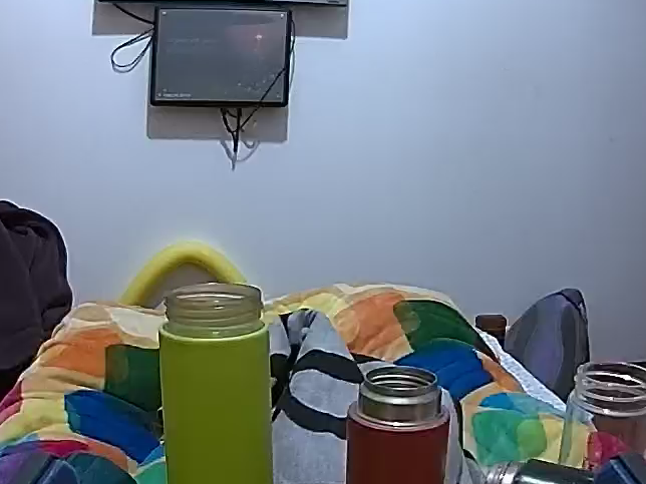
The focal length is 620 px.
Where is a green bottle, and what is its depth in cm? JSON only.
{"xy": [212, 338], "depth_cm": 31.1}
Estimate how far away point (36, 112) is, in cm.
166.1
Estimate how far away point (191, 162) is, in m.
1.800
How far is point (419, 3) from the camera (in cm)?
181.3
